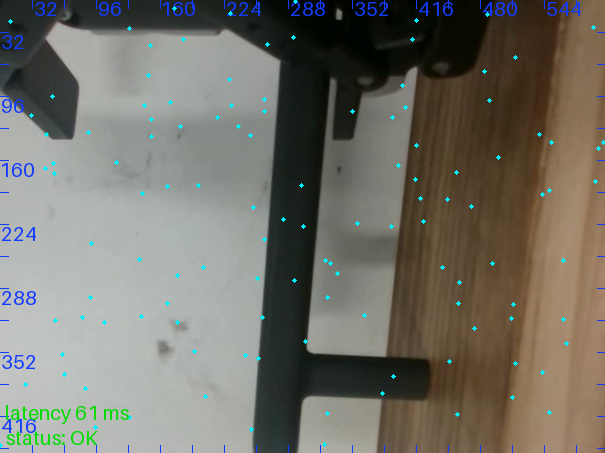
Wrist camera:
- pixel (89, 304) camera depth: 25.1 cm
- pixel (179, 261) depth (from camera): 25.1 cm
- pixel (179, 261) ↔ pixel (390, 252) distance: 9.5 cm
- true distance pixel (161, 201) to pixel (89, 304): 5.5 cm
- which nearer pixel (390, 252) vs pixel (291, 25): Pixel (291, 25)
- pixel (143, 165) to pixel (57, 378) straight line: 10.3 cm
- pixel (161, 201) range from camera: 24.6 cm
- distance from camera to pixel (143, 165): 24.2 cm
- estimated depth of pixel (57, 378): 25.5 cm
